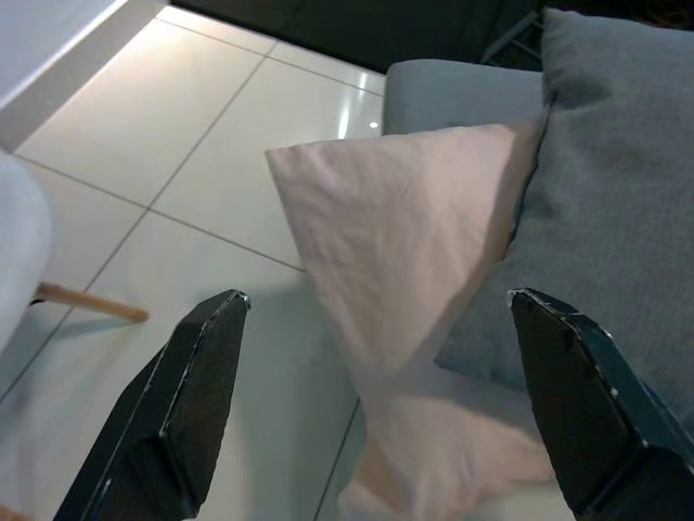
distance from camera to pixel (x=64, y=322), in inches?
I'd estimate 33.7 inches.
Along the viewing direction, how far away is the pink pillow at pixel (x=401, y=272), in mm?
I'd say 394 millimetres.
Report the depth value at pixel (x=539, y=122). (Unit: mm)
Around 456 millimetres.
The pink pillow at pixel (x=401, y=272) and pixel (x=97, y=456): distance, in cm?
The distance is about 34.0 centimetres.
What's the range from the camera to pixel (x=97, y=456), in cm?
Its depth is about 6.5 centimetres.
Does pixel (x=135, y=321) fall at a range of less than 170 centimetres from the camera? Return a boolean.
True
